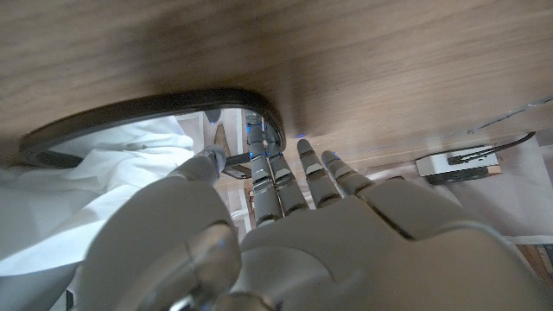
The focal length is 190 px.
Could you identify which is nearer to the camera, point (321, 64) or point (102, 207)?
point (321, 64)

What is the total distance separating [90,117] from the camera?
0.08 m

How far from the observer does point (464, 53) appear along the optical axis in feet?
0.30

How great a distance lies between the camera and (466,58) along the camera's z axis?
0.10 meters

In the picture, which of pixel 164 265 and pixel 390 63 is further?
pixel 390 63

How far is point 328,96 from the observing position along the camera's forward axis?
0.11m

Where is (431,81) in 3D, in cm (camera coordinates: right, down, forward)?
(9.4, -4.3, 11.3)

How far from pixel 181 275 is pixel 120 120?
0.233ft

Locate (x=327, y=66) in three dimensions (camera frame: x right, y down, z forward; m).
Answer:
(0.024, -0.038, 0.086)

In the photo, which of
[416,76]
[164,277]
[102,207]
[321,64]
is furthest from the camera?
[102,207]

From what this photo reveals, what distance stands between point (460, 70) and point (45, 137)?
0.21 metres

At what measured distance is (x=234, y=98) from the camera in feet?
0.29

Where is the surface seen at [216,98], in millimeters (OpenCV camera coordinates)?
(-25, -26, 86)

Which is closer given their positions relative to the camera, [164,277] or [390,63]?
[164,277]

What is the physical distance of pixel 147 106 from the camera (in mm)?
84

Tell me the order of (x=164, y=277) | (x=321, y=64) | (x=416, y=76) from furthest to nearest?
(x=416, y=76), (x=321, y=64), (x=164, y=277)

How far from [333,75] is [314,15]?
3.6 cm

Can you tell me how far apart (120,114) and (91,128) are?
0.01 meters

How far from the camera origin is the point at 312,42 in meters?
0.07

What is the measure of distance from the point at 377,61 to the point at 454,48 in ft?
0.12

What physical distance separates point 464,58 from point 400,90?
29 mm

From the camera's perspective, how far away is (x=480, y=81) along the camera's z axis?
123 mm

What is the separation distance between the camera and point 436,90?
0.409 feet
